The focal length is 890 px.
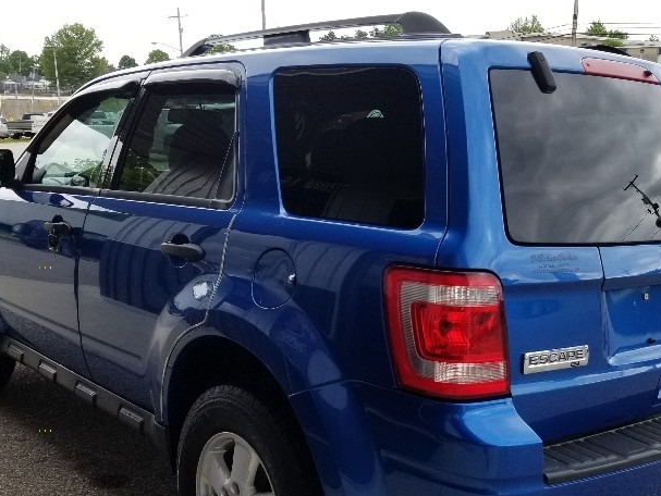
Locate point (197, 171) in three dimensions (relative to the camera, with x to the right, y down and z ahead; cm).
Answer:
(-48, -28, 328)

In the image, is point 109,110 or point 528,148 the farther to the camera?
point 109,110

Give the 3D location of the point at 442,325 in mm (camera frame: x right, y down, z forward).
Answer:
(293, 203, 2305)

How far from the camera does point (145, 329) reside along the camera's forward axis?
3.37m

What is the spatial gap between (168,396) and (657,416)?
5.56ft

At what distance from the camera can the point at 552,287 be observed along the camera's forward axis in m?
2.40

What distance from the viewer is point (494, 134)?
2.44 metres

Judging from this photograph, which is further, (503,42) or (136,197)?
(136,197)

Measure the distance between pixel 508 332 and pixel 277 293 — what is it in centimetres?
74

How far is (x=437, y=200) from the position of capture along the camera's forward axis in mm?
2389

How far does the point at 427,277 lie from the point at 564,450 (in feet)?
2.13

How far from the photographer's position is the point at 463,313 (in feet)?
7.54

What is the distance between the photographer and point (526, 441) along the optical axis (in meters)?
2.27

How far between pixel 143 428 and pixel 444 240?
1716 mm

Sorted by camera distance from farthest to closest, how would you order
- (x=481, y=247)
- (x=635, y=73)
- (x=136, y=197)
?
1. (x=136, y=197)
2. (x=635, y=73)
3. (x=481, y=247)

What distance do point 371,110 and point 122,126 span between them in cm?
158

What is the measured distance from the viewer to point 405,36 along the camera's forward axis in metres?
2.94

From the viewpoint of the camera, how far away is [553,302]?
94.8 inches

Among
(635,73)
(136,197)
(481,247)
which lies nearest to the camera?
(481,247)

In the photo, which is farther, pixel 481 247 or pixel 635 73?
pixel 635 73

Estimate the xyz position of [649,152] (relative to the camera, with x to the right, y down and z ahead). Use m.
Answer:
(1.01, -0.30, 2.80)

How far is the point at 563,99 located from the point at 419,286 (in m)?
0.77

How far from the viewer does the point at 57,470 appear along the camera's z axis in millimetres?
4277
